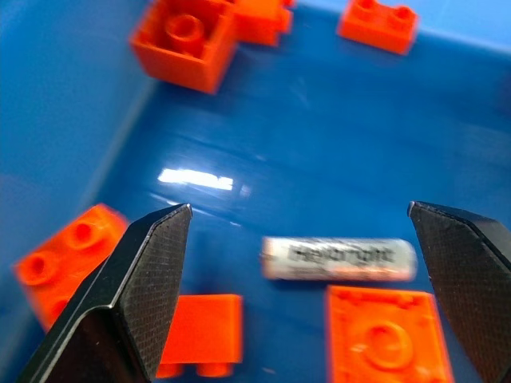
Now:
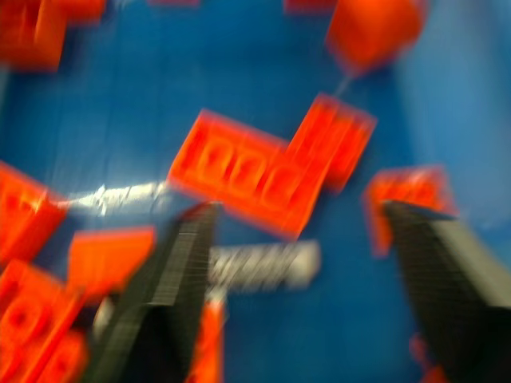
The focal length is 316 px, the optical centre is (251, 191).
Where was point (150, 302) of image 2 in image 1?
on the gripper
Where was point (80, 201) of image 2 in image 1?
hidden
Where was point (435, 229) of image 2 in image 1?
on the gripper
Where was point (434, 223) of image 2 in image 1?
on the gripper
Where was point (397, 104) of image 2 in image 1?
out of view
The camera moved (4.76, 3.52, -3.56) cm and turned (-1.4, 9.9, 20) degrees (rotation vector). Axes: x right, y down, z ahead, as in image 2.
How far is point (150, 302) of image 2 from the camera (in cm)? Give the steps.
Match in image 1: it moves with the camera, so can't triangulate
Depth ≈ 6.2 cm
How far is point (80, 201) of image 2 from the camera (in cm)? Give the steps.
Match in image 1: hidden, so can't triangulate
Depth ≈ 15.5 cm
